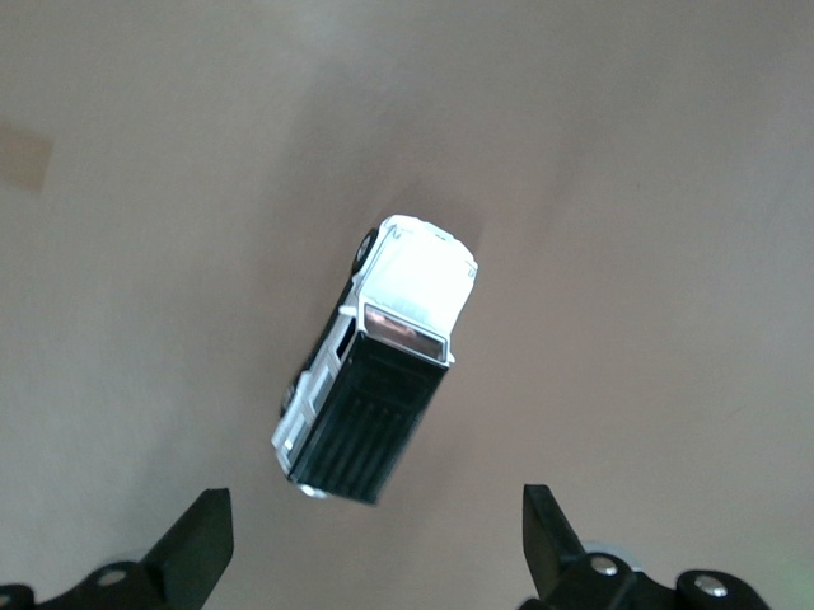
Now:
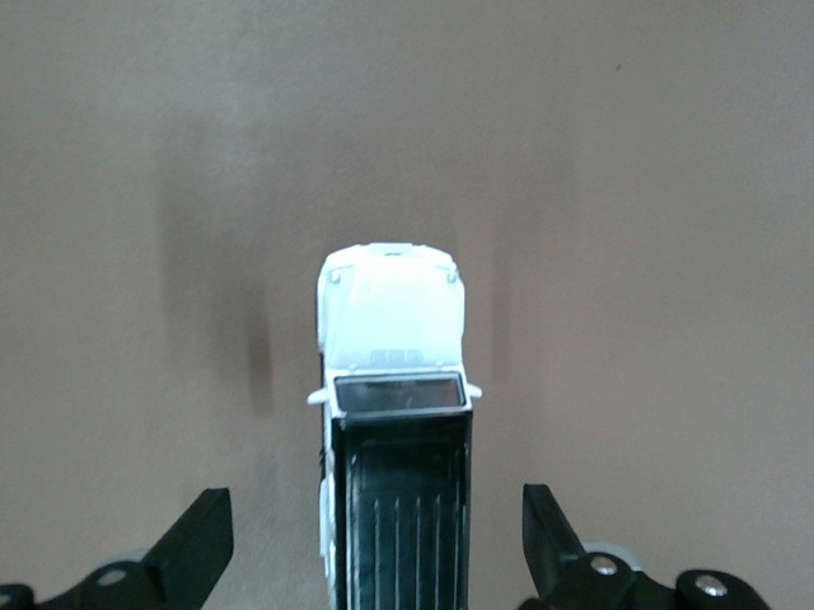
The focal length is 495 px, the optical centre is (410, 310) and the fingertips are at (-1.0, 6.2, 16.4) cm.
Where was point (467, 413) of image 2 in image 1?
[445, 369]
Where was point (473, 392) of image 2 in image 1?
[450, 358]
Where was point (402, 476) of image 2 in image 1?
[384, 390]
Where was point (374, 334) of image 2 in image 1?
[403, 286]
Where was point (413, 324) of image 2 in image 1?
[432, 293]
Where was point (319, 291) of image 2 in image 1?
[379, 237]
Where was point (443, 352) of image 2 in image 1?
[441, 321]
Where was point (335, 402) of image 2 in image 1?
[362, 320]
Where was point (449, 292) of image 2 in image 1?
[465, 282]
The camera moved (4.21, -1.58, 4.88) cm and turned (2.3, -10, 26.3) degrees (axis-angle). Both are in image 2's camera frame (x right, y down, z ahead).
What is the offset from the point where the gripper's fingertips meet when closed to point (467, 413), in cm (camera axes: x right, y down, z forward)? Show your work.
In image 1: (445, 369)
Lens distortion: small
Corrected for the turn = (445, 369) rotated by (-2.3, 10, -26.3) degrees = (559, 348)
Shift in x = 559 - 467 = 92 px
Pixels from centre = 559 - 410 = 149 px
Depth = (focal length · move right - pixels from centre · move ahead) / shift = (495 · 4.21 - 149 · 4.88) / 92 = (2083.95 - 727.12) / 92 = 1356.83 / 92 = 14.7 cm
Right of the camera = (x - centre x) · depth / focal length = (467 - 410) · 14.7 / 495 = 1.7 cm
Down from the camera = (y - centre y) · depth / focal length = (413 - 310) · 14.7 / 495 = 3.1 cm
From the fingertips = (right, down, depth) - fingertips = (1.7, 3.1, 14.7) - (-1.0, 6.2, 16.4) = (2.7, -3.1, -1.7) cm
Between the fingers? no
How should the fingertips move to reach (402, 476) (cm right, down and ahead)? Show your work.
In image 1: (384, 390)
Lens distortion: small
Corrected for the turn = (384, 390) rotated by (-2.3, 10, -26.3) degrees = (511, 395)
Shift in x = 511 - 402 = 109 px
Pixels from centre = 511 - 410 = 101 px
Depth = (focal length · move right - pixels from centre · move ahead) / shift = (495 · 4.21 - 101 · 4.88) / 109 = (2083.95 - 492.88) / 109 = 1591.07 / 109 = 14.6 cm
Right of the camera = (x - centre x) · depth / focal length = (402 - 410) · 14.6 / 495 = -0.2 cm
Down from the camera = (y - centre y) · depth / focal length = (476 - 310) · 14.6 / 495 = 4.9 cm
From the fingertips = (right, down, depth) - fingertips = (-0.2, 4.9, 14.6) - (-1.0, 6.2, 16.4) = (0.8, -1.3, -1.8) cm
Between the fingers? maybe
